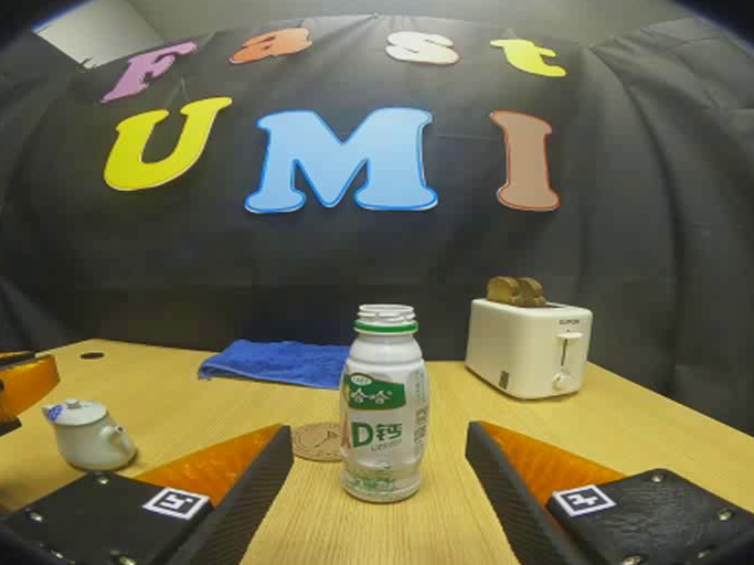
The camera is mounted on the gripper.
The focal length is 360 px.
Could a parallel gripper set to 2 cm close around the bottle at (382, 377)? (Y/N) N
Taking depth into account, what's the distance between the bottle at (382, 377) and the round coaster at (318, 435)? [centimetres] roughly 18.1 cm
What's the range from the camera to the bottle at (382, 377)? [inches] Maybe 8.5 in.
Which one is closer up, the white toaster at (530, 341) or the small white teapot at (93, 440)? I'd say the small white teapot.
